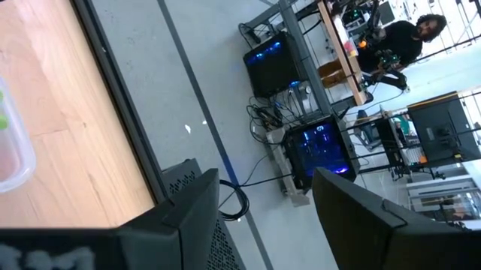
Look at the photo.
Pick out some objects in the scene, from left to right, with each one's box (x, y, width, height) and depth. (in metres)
1. clear plastic container: [0, 80, 36, 113], 0.206 m
2. wooden workbench: [0, 0, 153, 227], 0.286 m
3. coiled black cable: [219, 174, 73, 47], 1.348 m
4. black computer tower: [244, 32, 63, 66], 2.256 m
5. wooden workbench: [317, 1, 50, 105], 2.003 m
6. black office chair: [354, 110, 28, 42], 2.656 m
7. black monitor: [409, 92, 72, 74], 2.040 m

